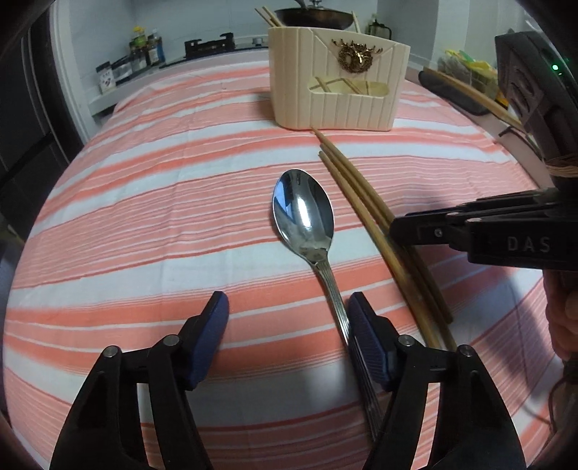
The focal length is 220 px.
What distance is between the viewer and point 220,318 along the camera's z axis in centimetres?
10.1

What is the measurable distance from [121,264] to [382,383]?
6.98 inches

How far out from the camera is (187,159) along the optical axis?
8.08 inches

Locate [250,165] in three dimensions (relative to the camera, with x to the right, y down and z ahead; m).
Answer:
(-0.033, -0.067, 0.195)

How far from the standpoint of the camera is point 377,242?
0.143 m

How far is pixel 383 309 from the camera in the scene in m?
0.117

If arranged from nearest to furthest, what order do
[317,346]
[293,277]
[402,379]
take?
1. [402,379]
2. [317,346]
3. [293,277]

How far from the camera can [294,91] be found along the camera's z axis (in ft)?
0.653

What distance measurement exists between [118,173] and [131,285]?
0.164 metres

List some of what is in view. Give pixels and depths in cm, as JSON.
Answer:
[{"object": "cream holder", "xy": [335, 83], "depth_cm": 19.2}, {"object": "striped cloth", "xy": [143, 202], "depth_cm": 17.2}, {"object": "spoon", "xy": [303, 220], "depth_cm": 13.7}]

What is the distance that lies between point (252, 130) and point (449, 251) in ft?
0.772

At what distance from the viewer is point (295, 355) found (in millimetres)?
103

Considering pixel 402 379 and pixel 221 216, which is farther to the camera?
pixel 221 216

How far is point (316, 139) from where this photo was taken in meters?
0.223

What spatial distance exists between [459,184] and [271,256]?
0.222 meters

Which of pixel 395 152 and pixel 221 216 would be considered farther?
pixel 395 152

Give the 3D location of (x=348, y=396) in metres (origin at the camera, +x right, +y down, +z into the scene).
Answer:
(0.031, 0.079, 0.089)

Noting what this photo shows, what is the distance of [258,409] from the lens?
3.38 inches
